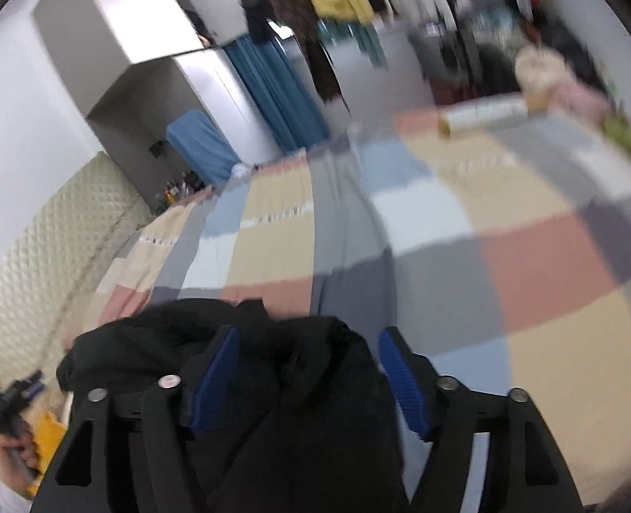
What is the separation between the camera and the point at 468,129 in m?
0.560

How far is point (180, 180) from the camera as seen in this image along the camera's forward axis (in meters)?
1.445

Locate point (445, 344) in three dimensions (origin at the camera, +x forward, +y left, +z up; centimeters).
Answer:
(28.7, -16.3, -10.9)

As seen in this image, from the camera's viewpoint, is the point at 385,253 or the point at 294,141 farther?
the point at 294,141

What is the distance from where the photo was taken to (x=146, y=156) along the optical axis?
125.0 cm

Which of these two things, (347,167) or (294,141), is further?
(294,141)

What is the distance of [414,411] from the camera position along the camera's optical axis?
0.070 meters

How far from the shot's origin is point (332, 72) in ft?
3.619

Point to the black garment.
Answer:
[299, 404]

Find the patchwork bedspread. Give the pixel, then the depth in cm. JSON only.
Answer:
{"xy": [436, 232], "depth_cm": 41.1}

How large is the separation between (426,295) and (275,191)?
559mm

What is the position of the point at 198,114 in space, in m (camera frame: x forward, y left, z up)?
(1.140, 0.603, 0.746)

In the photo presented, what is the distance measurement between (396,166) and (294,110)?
1.628m

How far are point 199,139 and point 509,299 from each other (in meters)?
1.324

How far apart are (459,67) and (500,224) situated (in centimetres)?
145.6

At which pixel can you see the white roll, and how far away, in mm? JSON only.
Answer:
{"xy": [484, 114], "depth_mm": 531}

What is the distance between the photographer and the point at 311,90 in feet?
5.996

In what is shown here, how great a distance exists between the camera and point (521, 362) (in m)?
0.225

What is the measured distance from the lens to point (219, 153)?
123.3 cm

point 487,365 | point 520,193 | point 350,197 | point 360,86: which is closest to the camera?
point 487,365
